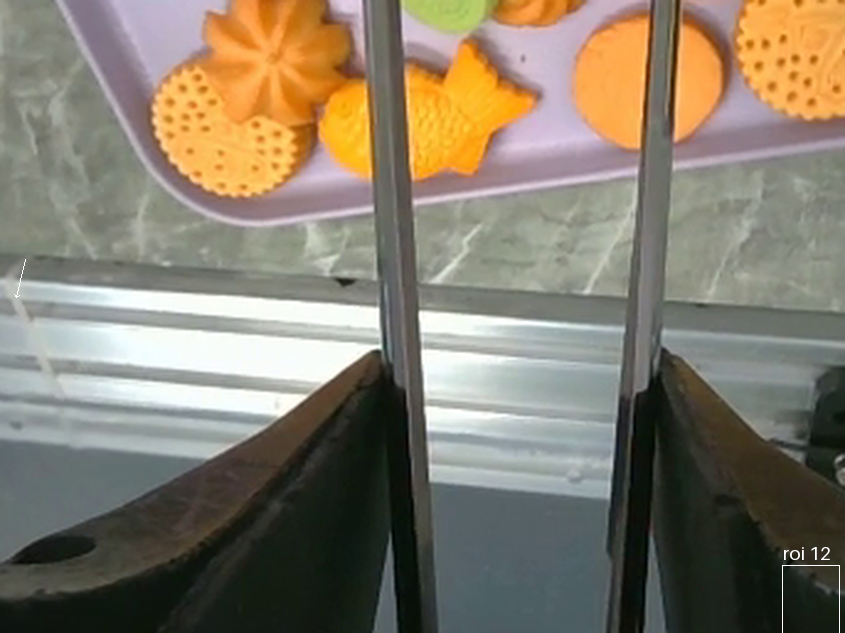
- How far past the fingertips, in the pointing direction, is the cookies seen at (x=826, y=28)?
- 12.9 centimetres.
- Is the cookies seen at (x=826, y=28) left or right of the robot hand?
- Right.
